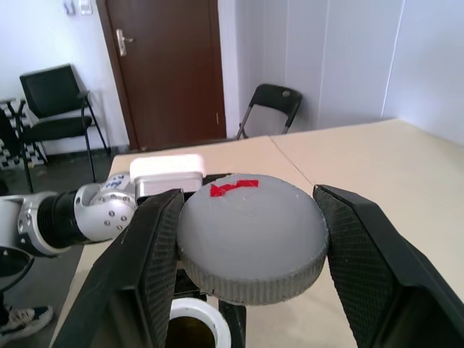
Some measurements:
Would you mind estimating how wide the grey disc lid is? Tell me briefly. Just about 4.5 centimetres.
Tell me how far into the scene the grey disc lid sits, measured from the camera. Tell me briefly. It's about 8.1 centimetres away.
